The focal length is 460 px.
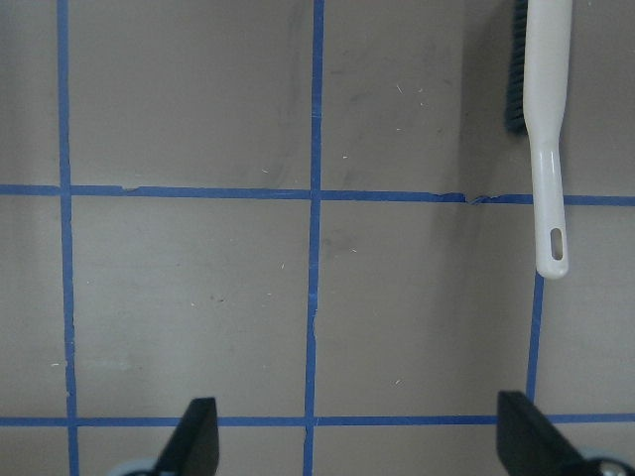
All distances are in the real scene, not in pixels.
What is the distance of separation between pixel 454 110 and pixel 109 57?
0.34 m

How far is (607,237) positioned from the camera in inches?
18.96

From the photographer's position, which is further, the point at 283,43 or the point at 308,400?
the point at 308,400

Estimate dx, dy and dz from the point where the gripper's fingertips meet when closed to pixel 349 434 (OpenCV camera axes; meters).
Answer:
(0.021, 0.152, 0.333)

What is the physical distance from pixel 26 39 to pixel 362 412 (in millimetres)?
494

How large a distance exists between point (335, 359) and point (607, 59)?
1.347 feet

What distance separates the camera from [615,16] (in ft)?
1.49

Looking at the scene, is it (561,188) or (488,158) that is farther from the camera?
(488,158)

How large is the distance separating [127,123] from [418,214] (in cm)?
29.9

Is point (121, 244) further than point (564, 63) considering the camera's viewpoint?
Yes

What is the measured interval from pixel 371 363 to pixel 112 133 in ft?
1.14

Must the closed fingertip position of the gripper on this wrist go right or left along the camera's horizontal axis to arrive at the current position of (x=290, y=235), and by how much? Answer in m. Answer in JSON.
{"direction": "left", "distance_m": 0.041}

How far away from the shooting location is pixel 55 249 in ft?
1.49

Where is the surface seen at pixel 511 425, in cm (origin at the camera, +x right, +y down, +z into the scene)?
(5.6, 5.4, 13.4)

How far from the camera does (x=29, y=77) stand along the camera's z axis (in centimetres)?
43.2

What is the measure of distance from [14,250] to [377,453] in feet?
1.40

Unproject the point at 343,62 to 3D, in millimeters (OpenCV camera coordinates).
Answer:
(24, -172, 447)

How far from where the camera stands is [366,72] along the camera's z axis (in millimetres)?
449

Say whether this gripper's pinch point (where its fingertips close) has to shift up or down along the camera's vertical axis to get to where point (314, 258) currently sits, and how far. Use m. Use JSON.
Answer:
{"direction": "up", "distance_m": 0.039}

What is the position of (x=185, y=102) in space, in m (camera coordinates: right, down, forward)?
(-0.129, -0.132, 0.444)

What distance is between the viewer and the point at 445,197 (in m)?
0.47

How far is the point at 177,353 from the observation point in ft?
1.55

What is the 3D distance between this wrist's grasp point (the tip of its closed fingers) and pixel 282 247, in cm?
31.3

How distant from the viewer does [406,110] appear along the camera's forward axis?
0.46m

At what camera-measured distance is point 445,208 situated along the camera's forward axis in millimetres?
469
